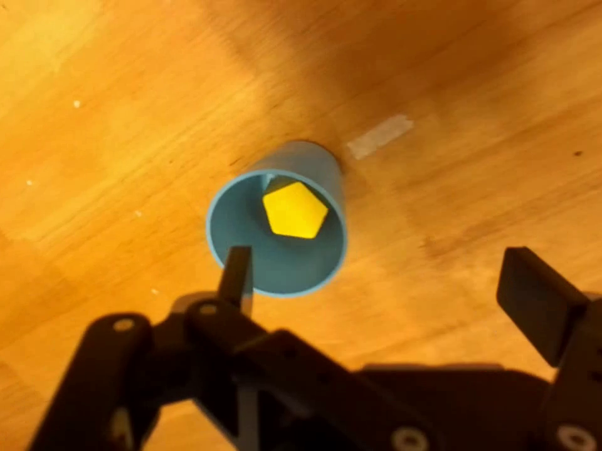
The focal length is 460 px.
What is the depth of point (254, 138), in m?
0.338
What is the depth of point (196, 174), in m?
0.360
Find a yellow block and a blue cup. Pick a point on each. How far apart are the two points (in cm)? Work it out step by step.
Yellow block: at (297, 210), depth ≈ 28.5 cm
Blue cup: at (294, 262), depth ≈ 28.9 cm
Gap in the image plane ≈ 3.2 cm
Depth gap = 28.9 − 28.5 = 0.4 cm
Straight-line distance = √(gap in the image plane² + depth gap²) = √(3.2² + 0.4²) = 3.2 cm
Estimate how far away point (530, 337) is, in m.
0.141
